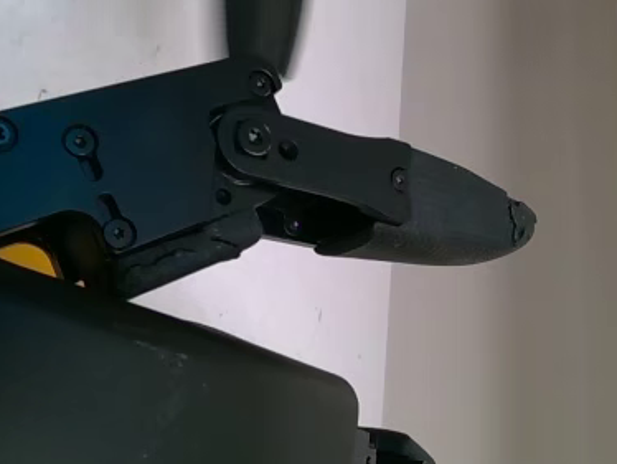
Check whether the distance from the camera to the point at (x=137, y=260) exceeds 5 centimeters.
Yes

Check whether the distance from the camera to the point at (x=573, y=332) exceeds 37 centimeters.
Yes

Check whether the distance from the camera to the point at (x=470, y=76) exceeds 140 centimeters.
No

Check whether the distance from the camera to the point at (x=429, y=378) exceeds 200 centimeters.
No

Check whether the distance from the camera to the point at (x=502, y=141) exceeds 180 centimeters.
No

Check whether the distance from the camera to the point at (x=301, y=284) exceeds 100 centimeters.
No

